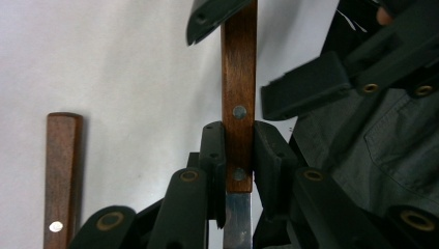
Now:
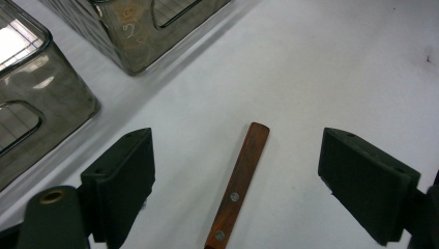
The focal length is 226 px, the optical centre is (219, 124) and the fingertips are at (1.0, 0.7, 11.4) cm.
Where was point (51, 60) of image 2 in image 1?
out of view
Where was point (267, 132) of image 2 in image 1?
[79, 120]
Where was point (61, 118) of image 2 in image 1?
out of view
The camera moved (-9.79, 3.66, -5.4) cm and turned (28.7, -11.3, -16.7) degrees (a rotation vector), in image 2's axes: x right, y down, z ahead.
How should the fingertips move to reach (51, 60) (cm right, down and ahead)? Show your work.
Match in image 1: out of view, so can't triangulate
Depth ≈ 12.1 cm
Right of the camera = (x − centre x) × depth / focal length = (51 − 219) × 12.1 / 226 = -9.0 cm
Down from the camera = (y − centre y) × depth / focal length = (60 − 124) × 12.1 / 226 = -3.4 cm
From the fingertips = (right, down, depth) − fingertips = (-9.0, -3.4, 12.1) − (1.0, 0.7, 11.4) = (-10.0, -4.1, 0.7) cm
Is that point where the fingertips would close? no
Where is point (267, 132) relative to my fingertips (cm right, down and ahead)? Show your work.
Match in image 1: (79, 120)
Lens distortion: small
Without the rotation = (79, 120) rotated by (-28.7, 11.3, 16.7) degrees = (117, 200)
Disparity in x = 117 − 267 = -150 px
Pixels from centre = 117 − 219 = -102 px
Depth = (focal length × move right − pixels from centre × move ahead) / disparity = (226 × (-9.79) − (-102) × (-5.4)) / (-150) = (-2212.54 − 550.8) / (-150) = -2763.34 / (-150) = 18.4 cm
Right of the camera = (x − centre x) × depth / focal length = (267 − 219) × 18.4 / 226 = 3.9 cm
Down from the camera = (y − centre y) × depth / focal length = (132 − 124) × 18.4 / 226 = 0.7 cm
From the fingertips = (right, down, depth) − fingertips = (3.9, 0.7, 18.4) − (1.0, 0.7, 11.4) = (2.9, 0.0, 7.0) cm
Is that point where the fingertips would close? no
